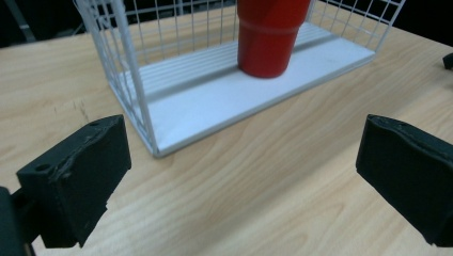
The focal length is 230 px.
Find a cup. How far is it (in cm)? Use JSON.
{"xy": [270, 18], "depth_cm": 25.6}
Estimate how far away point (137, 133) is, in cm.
25.6
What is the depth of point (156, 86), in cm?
29.3
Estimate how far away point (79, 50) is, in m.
0.38
